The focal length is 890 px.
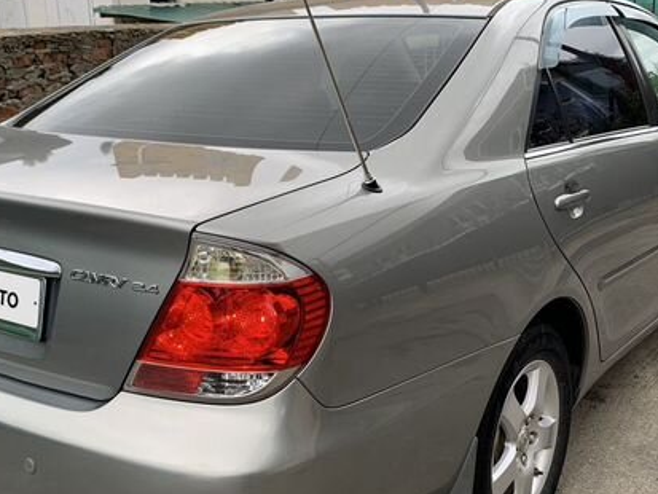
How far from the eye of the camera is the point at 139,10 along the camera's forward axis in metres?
7.79

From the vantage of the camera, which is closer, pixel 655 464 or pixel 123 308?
pixel 123 308

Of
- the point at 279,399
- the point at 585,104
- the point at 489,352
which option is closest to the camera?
the point at 279,399

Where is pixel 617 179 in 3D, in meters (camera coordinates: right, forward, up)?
(0.93, 2.92, 0.22)

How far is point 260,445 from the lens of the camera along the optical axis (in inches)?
66.0

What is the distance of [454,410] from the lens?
2.10m

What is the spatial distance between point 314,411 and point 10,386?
2.35ft

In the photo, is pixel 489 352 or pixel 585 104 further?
pixel 585 104

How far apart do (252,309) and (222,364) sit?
12 cm

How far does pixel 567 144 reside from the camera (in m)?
2.74

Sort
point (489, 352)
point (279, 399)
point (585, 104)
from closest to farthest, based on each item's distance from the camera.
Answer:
point (279, 399) → point (489, 352) → point (585, 104)

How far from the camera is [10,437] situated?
74.7 inches

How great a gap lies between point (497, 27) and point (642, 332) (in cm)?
137

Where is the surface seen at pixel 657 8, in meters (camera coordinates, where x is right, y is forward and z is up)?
(3.24, 9.02, 2.34)

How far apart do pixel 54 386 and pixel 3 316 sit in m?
0.21

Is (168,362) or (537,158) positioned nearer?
(168,362)

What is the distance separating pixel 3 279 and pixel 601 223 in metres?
1.77

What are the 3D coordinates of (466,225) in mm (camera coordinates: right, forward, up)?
(328, 2144, 50)

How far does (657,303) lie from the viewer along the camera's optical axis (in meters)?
3.43

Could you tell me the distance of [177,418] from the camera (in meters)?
1.73

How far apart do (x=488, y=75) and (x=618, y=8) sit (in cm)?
129

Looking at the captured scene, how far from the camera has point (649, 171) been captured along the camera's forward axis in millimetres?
3160

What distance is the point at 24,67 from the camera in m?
5.74
